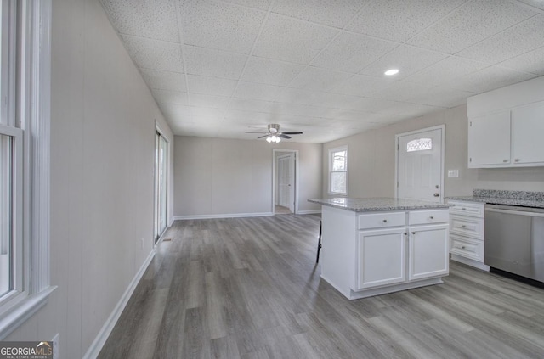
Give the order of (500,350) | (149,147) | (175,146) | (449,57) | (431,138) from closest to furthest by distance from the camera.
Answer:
1. (500,350)
2. (449,57)
3. (149,147)
4. (431,138)
5. (175,146)

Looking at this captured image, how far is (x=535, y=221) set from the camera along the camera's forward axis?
2500 mm

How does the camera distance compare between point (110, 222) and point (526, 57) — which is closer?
point (110, 222)

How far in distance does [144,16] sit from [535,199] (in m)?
4.70

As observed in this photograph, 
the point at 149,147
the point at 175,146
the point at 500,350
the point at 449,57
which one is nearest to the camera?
the point at 500,350

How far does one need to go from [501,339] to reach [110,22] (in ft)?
12.4

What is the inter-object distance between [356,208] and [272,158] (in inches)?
196

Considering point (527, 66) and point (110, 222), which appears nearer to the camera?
point (110, 222)

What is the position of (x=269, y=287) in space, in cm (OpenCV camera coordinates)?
(-3, 118, 246)

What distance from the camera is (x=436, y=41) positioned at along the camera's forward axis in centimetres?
199

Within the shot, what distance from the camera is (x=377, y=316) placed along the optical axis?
1.94 m

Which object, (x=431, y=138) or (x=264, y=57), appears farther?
(x=431, y=138)

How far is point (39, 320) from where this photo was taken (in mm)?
966

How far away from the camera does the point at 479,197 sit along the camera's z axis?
11.0 feet

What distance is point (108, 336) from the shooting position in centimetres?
166

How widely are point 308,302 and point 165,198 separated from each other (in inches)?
157

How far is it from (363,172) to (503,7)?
14.2ft

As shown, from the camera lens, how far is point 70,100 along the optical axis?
47.7 inches

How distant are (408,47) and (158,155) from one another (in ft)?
13.1

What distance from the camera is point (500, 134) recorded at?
302 centimetres

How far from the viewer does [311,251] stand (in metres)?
3.66

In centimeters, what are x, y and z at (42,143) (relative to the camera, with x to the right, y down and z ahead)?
(-99, -15, 97)

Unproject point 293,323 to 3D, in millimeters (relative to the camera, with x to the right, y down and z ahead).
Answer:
(177, 1178, 1837)
